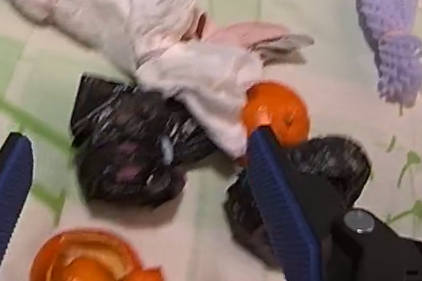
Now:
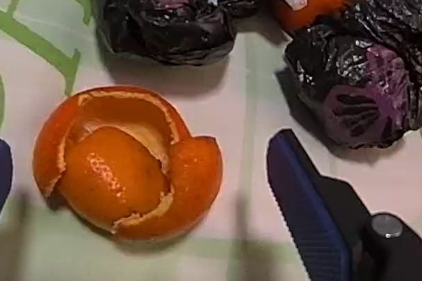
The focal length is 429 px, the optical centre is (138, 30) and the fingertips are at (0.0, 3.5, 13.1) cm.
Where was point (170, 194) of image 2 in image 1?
out of view
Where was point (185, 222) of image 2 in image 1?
out of view
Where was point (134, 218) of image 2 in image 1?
out of view
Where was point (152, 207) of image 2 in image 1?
out of view
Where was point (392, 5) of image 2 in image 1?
[318, 156]
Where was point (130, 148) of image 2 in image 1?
[99, 272]
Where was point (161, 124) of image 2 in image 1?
[121, 257]
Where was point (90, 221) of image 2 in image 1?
out of view
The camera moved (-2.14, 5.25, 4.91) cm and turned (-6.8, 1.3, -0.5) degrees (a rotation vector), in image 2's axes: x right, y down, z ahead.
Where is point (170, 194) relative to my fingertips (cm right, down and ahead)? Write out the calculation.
In image 1: out of view, so can't triangulate
Estimated depth ≈ 12.6 cm
Right of the camera ≈ 1.0 cm
Down from the camera ≈ 5.1 cm
Offset = (right, down, depth) - fingertips = (1.0, 5.1, 12.6) - (0.0, 3.5, 13.1) = (1.0, 1.6, -0.5) cm
Between the fingers? maybe
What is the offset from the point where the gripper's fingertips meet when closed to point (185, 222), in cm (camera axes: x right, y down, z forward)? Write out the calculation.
In image 1: out of view, so can't triangulate
Estimated depth ≈ 12.5 cm
Right of the camera ≈ 1.5 cm
Down from the camera ≈ 6.0 cm
Offset = (right, down, depth) - fingertips = (1.5, 6.0, 12.5) - (0.0, 3.5, 13.1) = (1.5, 2.5, -0.6) cm
Between the fingers? no
